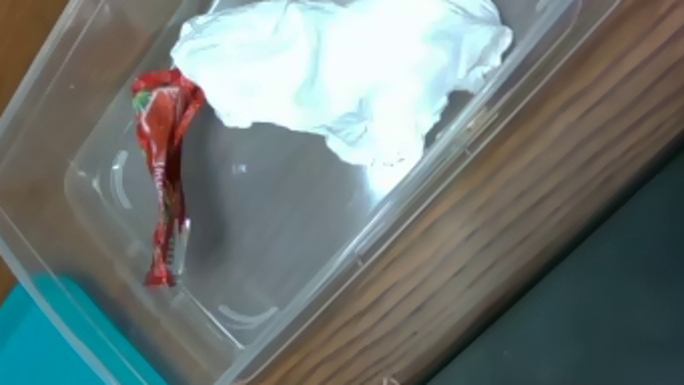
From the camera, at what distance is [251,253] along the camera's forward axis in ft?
1.31

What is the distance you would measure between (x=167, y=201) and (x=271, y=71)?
9.5 centimetres

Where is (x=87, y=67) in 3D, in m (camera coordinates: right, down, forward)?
(-0.143, -0.071, 0.348)

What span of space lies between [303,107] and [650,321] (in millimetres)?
200

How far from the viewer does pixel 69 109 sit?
365mm

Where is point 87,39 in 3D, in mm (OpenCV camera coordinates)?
(-135, -82, 327)

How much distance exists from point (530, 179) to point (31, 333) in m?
0.36

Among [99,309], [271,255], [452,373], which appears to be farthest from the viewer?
[99,309]

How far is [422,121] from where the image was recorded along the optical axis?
0.34 metres

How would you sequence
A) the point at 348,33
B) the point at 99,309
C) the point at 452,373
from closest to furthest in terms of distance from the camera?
the point at 348,33, the point at 452,373, the point at 99,309

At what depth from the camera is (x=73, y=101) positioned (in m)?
0.36

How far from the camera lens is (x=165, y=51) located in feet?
1.33

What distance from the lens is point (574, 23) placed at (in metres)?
0.34

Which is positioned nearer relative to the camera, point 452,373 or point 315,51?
point 315,51

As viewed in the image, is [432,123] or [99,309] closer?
[432,123]

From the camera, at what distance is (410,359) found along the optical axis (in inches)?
14.90

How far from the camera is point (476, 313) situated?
0.37 m

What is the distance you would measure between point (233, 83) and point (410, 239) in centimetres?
13.3

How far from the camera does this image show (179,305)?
0.42 metres

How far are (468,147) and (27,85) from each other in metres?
0.24

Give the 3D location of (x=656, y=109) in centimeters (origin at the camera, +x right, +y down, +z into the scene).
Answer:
(14.7, -4.0, 33.7)

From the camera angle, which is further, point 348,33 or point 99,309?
point 99,309

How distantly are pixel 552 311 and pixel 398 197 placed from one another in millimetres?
96
